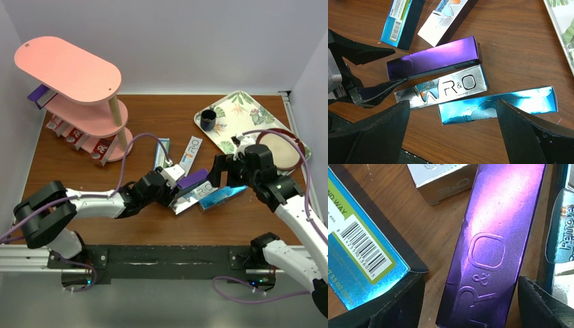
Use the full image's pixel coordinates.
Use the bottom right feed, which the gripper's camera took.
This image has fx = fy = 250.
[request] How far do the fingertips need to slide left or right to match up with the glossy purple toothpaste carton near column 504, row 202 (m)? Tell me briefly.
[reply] Maybe 0.021 m right.
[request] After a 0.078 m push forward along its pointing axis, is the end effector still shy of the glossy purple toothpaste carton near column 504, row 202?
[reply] no
